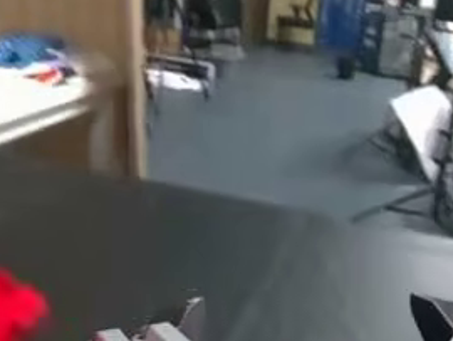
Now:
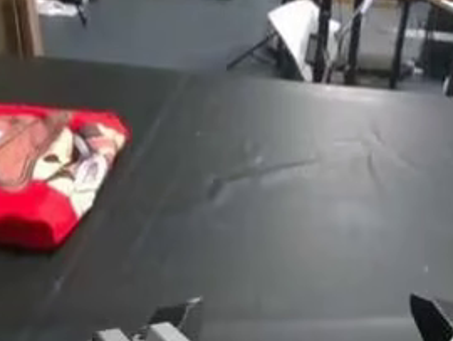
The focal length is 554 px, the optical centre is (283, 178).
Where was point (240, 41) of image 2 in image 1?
[359, 126]
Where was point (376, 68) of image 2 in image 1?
out of view
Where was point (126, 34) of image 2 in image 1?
[246, 111]
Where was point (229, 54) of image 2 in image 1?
[346, 138]
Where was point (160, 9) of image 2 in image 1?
[281, 87]
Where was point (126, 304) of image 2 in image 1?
out of view
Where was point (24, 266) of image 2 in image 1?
out of view
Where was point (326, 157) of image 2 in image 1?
out of view
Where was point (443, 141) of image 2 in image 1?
out of view
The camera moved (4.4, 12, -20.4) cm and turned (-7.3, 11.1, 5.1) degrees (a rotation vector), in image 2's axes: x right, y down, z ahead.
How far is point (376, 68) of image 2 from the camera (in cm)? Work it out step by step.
Same point in image 1: out of view, so can't triangulate
Estimated depth ≈ 374.8 cm
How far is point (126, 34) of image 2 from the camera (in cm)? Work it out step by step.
Same point in image 1: (246, 111)
Lens distortion: small
Without the rotation = (246, 111) rotated by (7.3, -11.1, -5.1) degrees = (124, 43)
Parallax in y = 43 - 34 = 9 px, too small to triangulate
Estimated depth ≈ 413.9 cm
